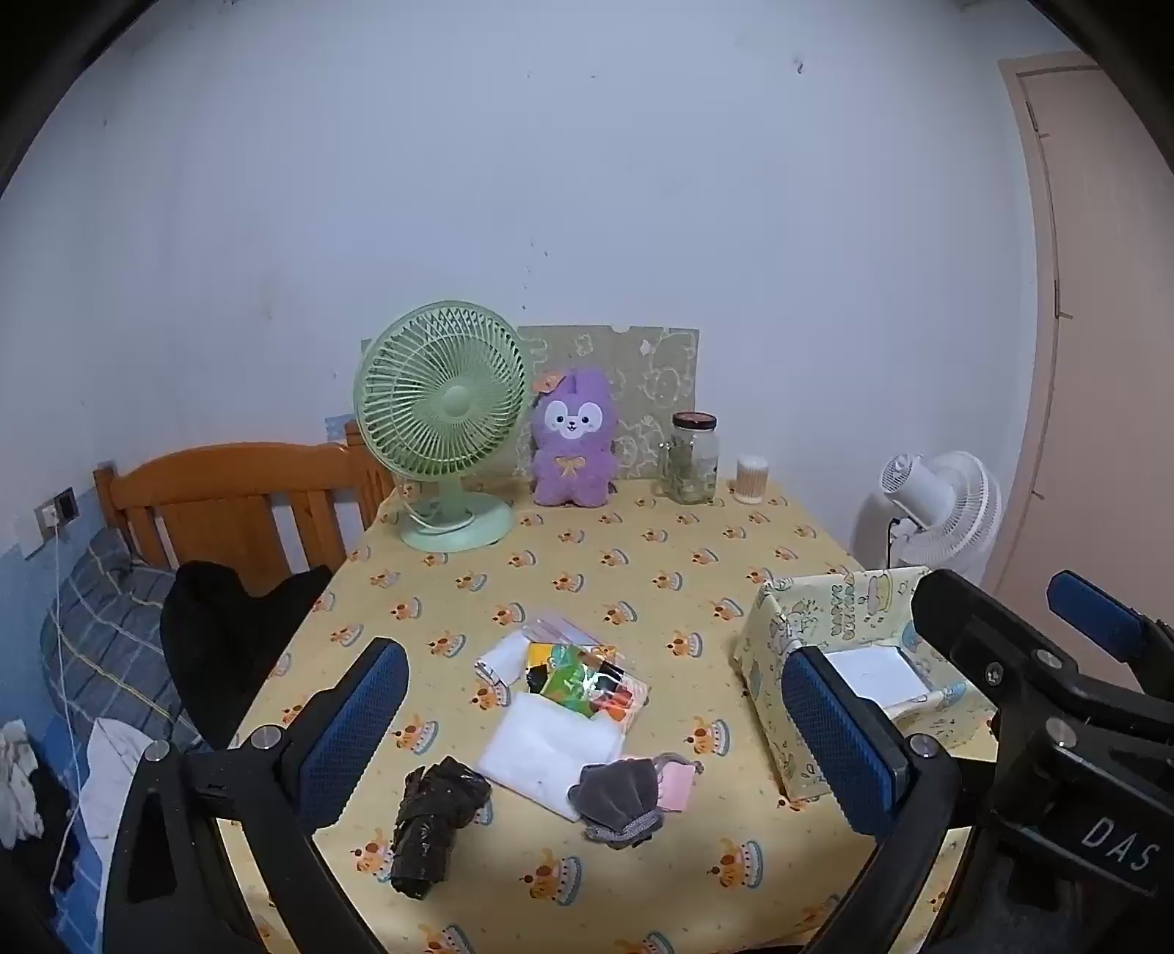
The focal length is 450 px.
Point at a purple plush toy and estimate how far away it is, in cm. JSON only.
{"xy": [577, 419], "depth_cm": 70.5}
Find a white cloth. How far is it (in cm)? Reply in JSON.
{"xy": [540, 750], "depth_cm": 28.0}
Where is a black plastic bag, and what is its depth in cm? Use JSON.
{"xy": [442, 800], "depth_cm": 23.7}
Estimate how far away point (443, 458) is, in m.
0.513
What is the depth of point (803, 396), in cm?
80.3
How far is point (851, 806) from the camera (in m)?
0.060
